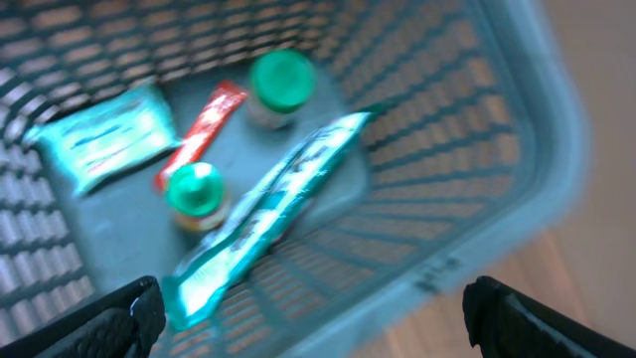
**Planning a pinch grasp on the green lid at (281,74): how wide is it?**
approx. 6.5cm

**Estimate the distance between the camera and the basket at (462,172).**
approx. 30.2cm

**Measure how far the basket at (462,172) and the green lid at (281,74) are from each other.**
approx. 20.6cm

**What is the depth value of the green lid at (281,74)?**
approx. 33.7cm

